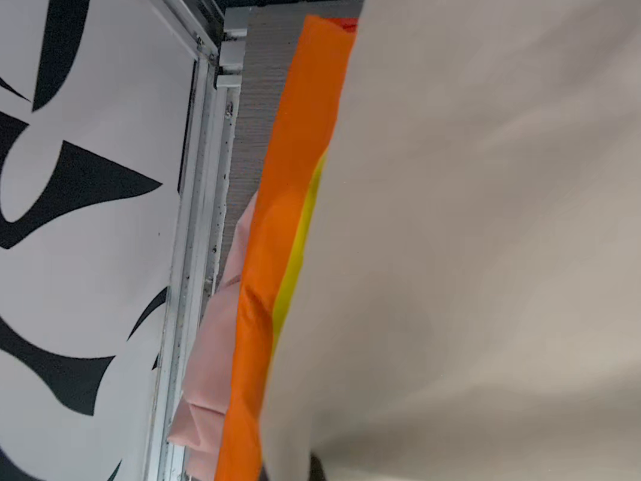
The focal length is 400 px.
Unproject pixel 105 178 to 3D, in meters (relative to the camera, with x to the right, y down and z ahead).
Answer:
(-0.168, -0.045, 0.301)

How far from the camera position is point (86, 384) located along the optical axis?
29.3cm

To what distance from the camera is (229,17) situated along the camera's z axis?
0.365m

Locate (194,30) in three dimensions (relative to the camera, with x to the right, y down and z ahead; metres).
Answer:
(-0.115, -0.176, 0.361)

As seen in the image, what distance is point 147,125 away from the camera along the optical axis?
344 mm

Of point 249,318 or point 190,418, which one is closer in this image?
point 249,318

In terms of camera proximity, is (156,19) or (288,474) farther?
(156,19)

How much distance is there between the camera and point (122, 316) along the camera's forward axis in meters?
0.328

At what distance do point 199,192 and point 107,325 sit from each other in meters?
0.141

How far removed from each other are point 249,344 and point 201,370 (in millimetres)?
89

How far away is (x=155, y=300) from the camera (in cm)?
37.0

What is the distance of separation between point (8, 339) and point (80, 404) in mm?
85

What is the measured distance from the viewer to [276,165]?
8.30 inches

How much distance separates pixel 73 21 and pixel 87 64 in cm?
2.6

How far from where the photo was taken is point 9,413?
0.758 ft

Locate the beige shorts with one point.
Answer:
[570,283]

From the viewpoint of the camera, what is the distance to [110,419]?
1.055ft
